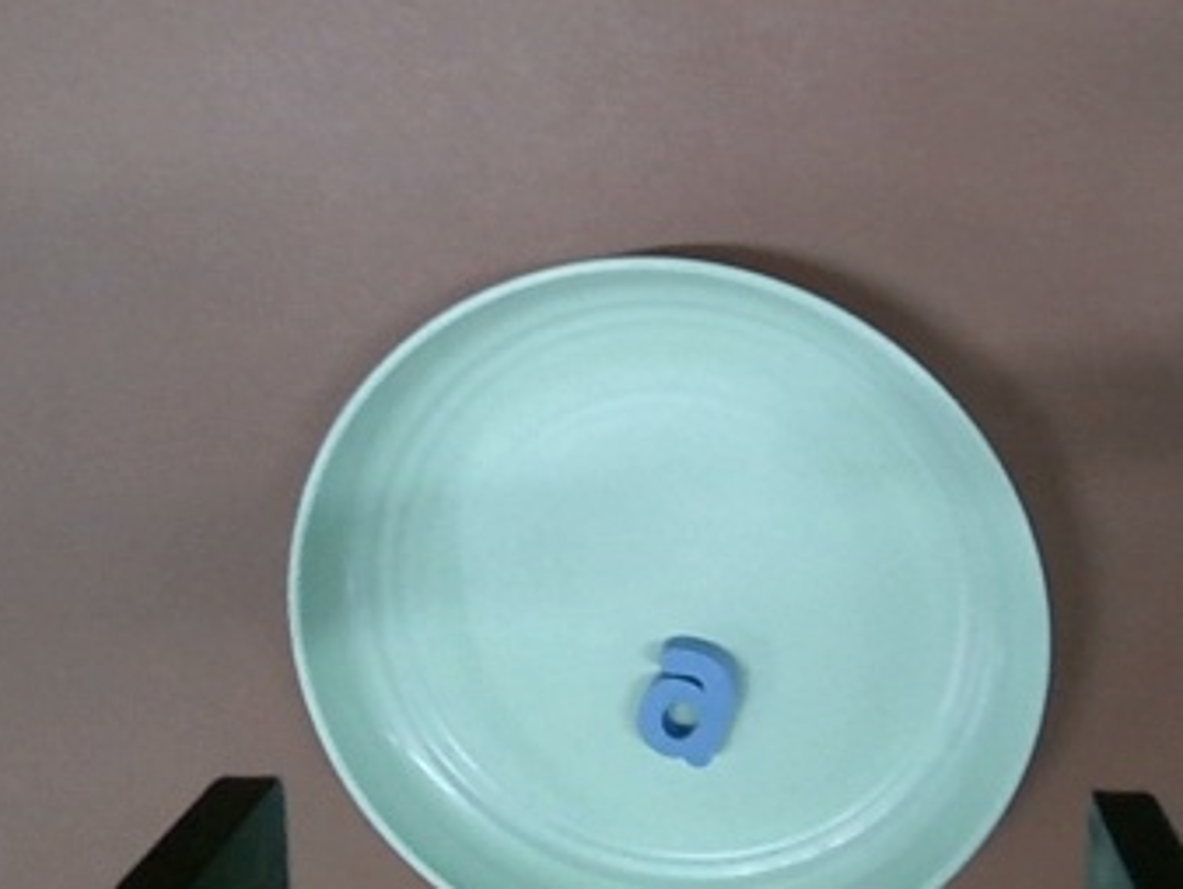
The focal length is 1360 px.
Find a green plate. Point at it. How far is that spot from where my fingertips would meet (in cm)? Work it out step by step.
Where the fingertips would meet: pixel (688, 856), depth ≈ 16.4 cm
Green plate: pixel (617, 460), depth ≈ 36.5 cm
Ahead = object depth - fingertip depth = 36.5 - 16.4 = 20.1 cm
Right of the fingertips ≈ -3.2 cm
Down from the fingertips ≈ -3.1 cm
Total distance = √(ahead² + right² + down²) = √(20.1² + (-3.2)² + (-3.1)²) = 20.6 cm
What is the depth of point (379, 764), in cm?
37.4
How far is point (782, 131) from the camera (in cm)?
34.6
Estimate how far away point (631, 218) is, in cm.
35.5
